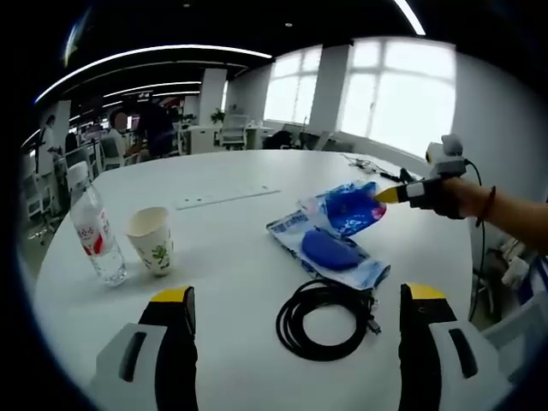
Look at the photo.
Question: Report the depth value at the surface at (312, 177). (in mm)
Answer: 689 millimetres

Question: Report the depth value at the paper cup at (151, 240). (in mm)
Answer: 171 millimetres

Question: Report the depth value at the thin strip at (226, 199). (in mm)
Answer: 432 millimetres

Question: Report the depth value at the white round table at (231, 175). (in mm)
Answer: 588 millimetres

